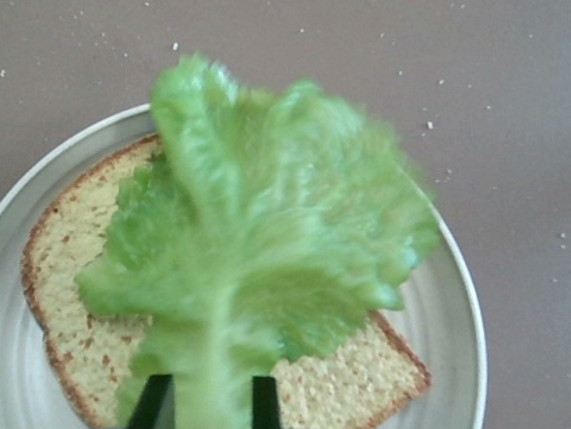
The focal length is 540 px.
- Distance from camera: which is greater, the spot at [511, 168] or the ruffled green lettuce leaf at [261, 238]? Reply in plain English.
- The spot at [511, 168] is farther.
- Distance from camera: which is greater, the spot at [547, 232] or the spot at [201, 127]? Reply in plain English.
- The spot at [547, 232] is farther.
- Distance from camera: which is greater, the spot at [328, 320] or the spot at [492, 422]? Reply in plain English.
- The spot at [492, 422] is farther.
- Distance from camera: which is greater, the spot at [261, 231] or the spot at [144, 410]? Reply in plain English.
- The spot at [261, 231] is farther.
- In three-dimensional space, how far apart are the spot at [547, 232] and the spot at [511, 168]? Measure in centimetres. Reply in plain English.
- Best guess: 3.4 cm.
